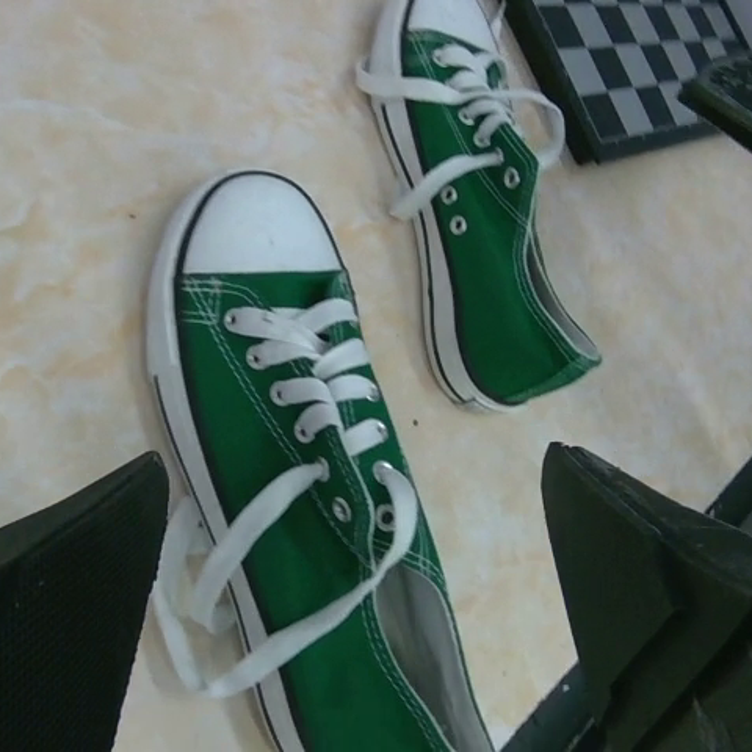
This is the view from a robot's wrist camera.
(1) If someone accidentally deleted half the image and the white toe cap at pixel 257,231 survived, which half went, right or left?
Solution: right
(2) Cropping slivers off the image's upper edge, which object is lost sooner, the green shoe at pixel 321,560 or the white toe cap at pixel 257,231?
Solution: the white toe cap
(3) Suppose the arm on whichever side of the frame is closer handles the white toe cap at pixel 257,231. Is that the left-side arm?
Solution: yes
